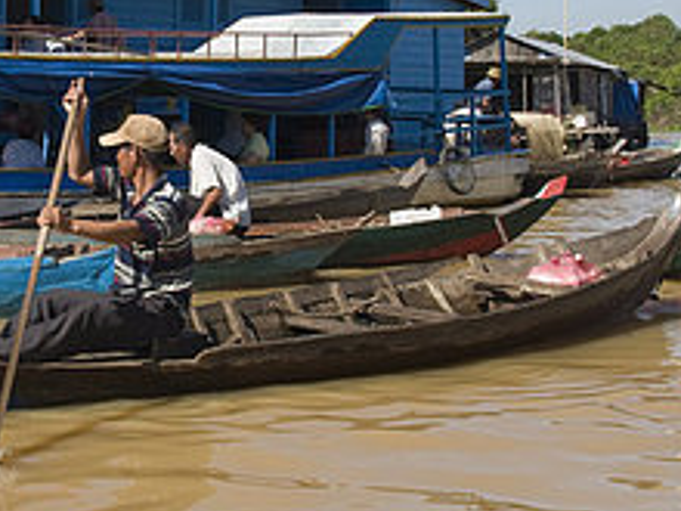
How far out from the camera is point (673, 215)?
11.9 meters

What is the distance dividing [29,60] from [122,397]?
7680 millimetres

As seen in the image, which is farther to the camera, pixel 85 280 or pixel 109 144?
pixel 85 280

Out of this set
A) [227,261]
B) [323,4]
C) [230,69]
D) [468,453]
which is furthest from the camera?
[323,4]

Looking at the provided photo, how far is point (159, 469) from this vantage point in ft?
23.4

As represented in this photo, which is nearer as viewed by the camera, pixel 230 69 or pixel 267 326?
pixel 267 326

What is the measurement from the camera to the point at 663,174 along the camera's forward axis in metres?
30.3

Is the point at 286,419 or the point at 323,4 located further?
the point at 323,4

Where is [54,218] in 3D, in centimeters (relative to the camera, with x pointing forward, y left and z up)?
(746, 155, 20)

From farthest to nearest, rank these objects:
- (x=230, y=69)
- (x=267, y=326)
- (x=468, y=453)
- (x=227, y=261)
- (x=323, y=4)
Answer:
1. (x=323, y=4)
2. (x=230, y=69)
3. (x=227, y=261)
4. (x=267, y=326)
5. (x=468, y=453)

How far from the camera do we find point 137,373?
319 inches

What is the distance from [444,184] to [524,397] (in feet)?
39.5

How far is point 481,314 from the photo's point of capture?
32.4 feet

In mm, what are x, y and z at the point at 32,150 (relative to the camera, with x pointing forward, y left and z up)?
(15735, 3536, 1200)

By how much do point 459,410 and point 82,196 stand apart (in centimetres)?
810

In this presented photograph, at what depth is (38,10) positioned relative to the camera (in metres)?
18.8

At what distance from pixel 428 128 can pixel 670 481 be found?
51.8 feet

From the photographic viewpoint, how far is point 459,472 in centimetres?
730

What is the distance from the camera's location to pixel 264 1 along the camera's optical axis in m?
23.4

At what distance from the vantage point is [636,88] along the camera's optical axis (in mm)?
33777

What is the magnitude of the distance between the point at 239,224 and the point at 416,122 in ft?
37.6

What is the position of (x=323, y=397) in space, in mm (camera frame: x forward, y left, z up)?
(8841, 118, -879)

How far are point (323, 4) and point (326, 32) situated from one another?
5.92 meters
